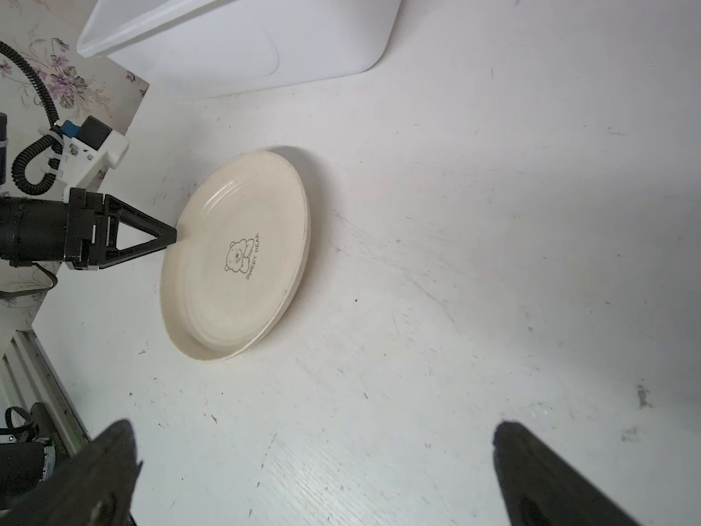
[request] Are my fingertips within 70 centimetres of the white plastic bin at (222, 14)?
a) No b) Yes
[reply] b
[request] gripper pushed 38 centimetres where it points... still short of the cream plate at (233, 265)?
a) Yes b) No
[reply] b
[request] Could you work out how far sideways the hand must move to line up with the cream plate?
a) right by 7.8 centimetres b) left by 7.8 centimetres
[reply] b
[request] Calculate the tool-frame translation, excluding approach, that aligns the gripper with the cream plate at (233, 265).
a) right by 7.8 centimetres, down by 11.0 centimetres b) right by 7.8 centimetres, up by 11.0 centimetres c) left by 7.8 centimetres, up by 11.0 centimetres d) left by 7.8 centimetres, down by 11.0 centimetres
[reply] d
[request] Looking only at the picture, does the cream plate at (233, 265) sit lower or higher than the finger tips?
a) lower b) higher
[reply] b
